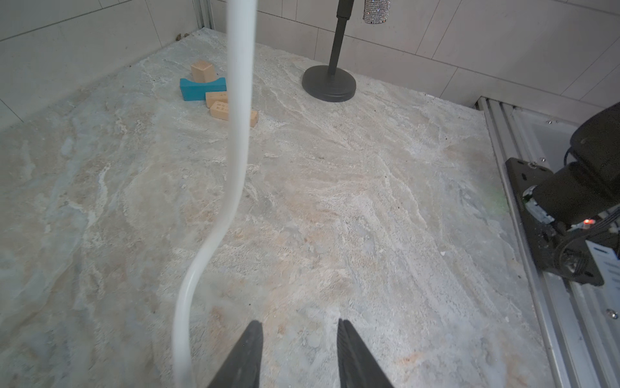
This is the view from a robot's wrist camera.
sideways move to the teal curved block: 7.2 in to the left
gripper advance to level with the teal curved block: 13.6 in
